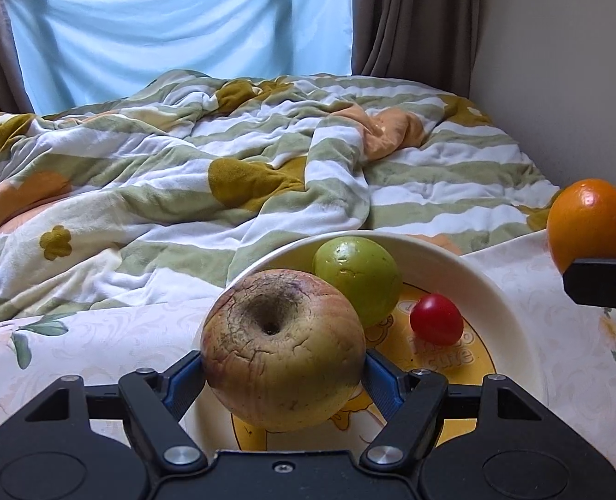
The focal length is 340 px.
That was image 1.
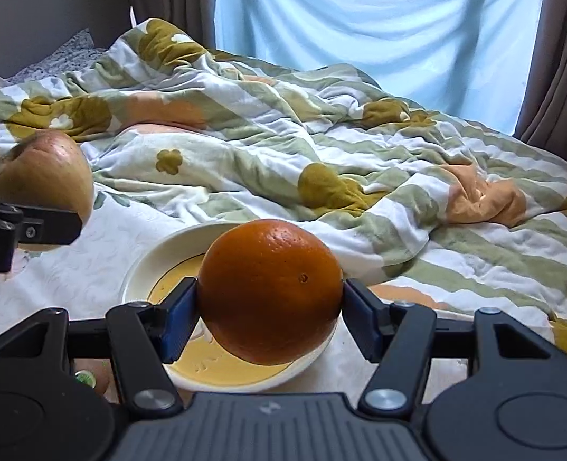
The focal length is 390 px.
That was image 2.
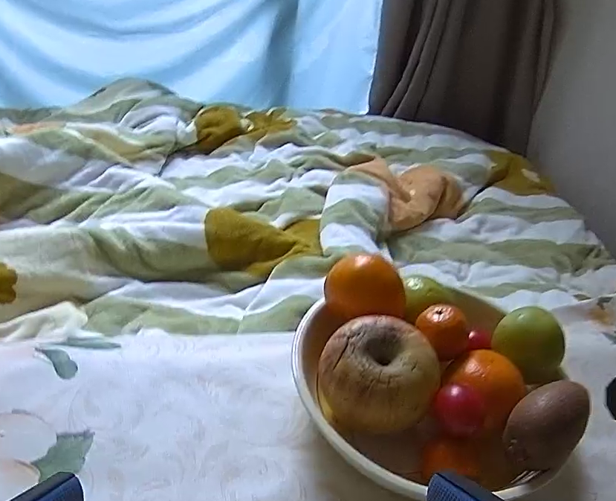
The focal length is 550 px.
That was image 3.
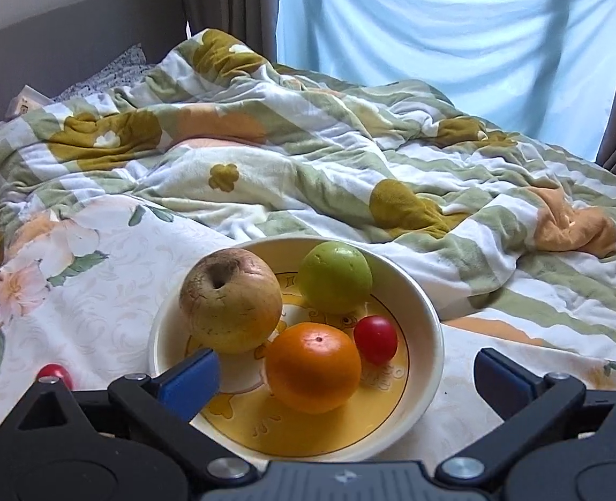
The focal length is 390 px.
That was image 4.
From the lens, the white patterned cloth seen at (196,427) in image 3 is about 31.8 cm away.
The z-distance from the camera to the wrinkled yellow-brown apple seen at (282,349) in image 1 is 11.3 cm.
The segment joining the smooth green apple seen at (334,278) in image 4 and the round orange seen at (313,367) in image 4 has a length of 7.8 cm.
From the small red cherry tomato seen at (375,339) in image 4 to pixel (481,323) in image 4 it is 29.9 cm.
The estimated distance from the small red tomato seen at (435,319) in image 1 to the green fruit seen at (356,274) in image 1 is 5.5 cm.
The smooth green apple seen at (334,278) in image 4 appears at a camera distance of 27.8 cm.
